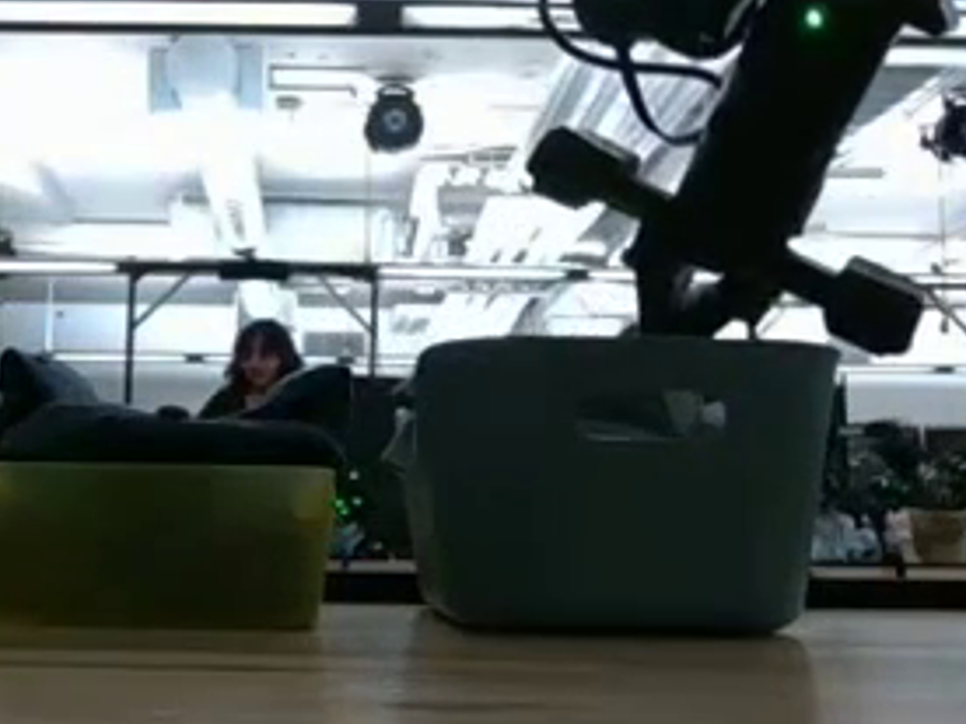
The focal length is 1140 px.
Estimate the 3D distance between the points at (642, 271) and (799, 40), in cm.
11.9
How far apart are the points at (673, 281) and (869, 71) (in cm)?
11.9
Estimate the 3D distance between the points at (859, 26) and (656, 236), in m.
0.121
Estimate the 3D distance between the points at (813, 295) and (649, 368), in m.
0.089
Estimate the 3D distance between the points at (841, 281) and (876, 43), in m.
0.099
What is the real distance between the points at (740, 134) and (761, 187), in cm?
2.5
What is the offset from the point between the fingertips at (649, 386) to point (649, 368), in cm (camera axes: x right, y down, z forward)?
-0.4, -0.8, -1.4
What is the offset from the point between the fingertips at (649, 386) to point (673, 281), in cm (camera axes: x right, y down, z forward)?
-0.3, -4.8, -5.0
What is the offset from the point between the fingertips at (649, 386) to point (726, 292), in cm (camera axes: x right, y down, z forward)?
2.1, -4.2, -5.4
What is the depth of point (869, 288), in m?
0.497
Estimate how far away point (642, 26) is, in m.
0.515
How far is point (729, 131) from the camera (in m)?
0.498
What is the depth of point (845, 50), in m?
0.468
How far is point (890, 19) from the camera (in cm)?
46.4
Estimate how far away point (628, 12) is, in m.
0.514
